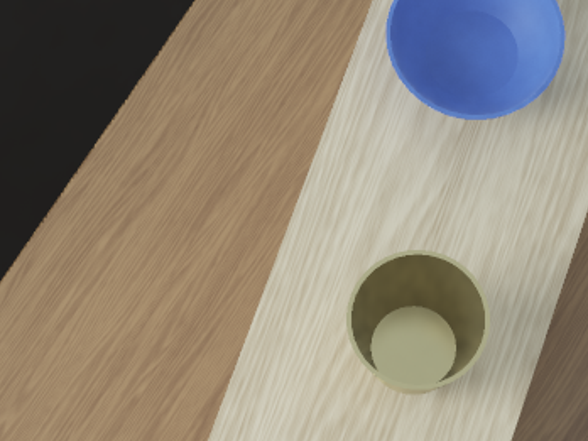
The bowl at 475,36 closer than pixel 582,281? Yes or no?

yes

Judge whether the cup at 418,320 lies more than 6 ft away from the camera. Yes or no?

no

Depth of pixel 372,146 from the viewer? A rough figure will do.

Somewhere near 4 ft.

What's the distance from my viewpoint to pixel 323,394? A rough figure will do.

The camera is 4 ft from pixel 323,394.

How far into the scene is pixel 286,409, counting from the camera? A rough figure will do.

I'd say 4 ft.

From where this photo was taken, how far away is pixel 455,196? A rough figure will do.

Maybe 4 ft.

